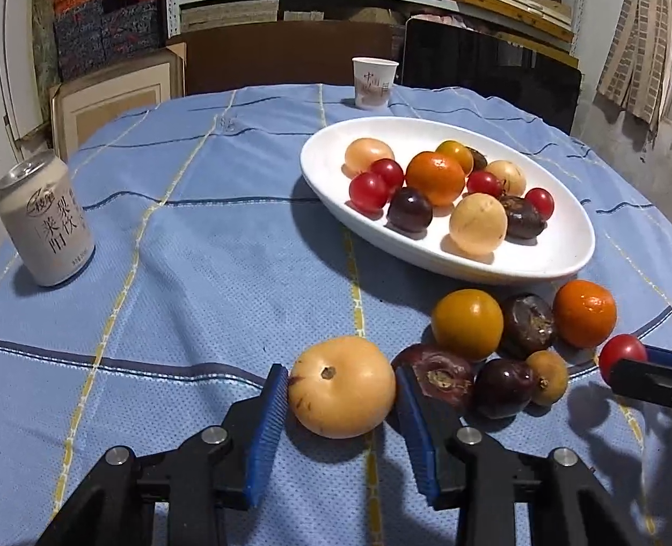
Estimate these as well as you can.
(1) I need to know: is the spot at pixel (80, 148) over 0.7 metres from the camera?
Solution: No
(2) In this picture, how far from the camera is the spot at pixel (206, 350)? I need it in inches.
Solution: It's 5.9 inches away.
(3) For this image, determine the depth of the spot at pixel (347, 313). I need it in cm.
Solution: It's about 18.5 centimetres away.
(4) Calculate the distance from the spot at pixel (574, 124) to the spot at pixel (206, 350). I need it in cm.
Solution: I'd say 201.9 centimetres.
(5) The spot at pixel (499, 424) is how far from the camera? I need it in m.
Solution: Roughly 0.136 metres from the viewpoint.
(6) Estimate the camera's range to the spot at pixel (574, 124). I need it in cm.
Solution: It's about 134.0 centimetres away.
